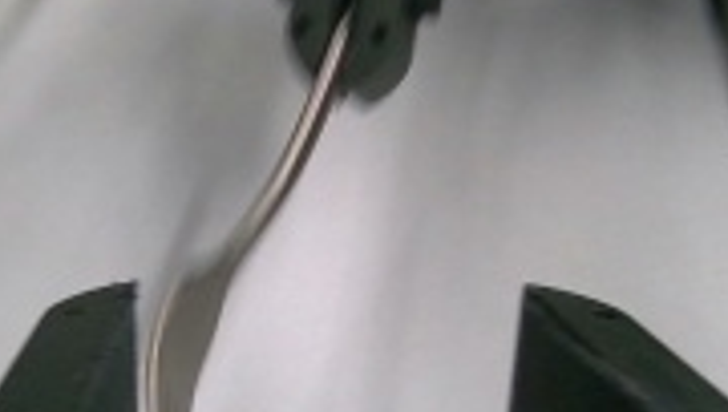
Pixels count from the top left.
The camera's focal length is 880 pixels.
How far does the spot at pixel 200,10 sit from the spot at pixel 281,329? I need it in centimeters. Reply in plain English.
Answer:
The spot at pixel 281,329 and the spot at pixel 200,10 are 13.6 centimeters apart.
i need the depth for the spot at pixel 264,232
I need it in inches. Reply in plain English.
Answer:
From where the picture was taken, the spot at pixel 264,232 is about 9.0 inches away.
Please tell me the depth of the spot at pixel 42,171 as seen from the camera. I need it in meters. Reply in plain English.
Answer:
Measured from the camera, the spot at pixel 42,171 is 0.233 meters away.
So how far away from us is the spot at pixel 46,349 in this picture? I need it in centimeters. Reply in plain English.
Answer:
The range from the camera to the spot at pixel 46,349 is 8.1 centimeters.
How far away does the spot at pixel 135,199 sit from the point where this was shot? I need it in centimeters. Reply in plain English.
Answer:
The distance between the lens and the spot at pixel 135,199 is 23.2 centimeters.
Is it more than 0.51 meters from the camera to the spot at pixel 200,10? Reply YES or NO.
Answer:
NO
